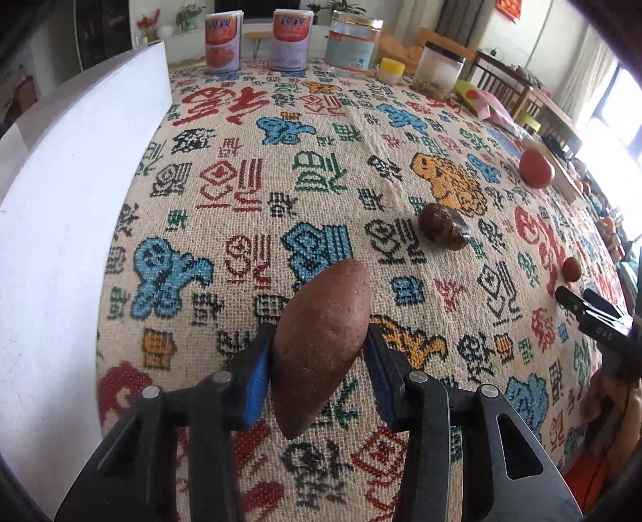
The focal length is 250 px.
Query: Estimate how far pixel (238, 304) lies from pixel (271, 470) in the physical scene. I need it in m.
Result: roughly 0.093m
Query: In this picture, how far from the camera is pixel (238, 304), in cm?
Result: roughly 13.2cm
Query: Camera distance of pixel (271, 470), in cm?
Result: roughly 9.1cm
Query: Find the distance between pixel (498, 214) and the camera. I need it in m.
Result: roughly 0.214m
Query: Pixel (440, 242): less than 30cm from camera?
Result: yes
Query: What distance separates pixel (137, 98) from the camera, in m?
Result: roughly 0.145m
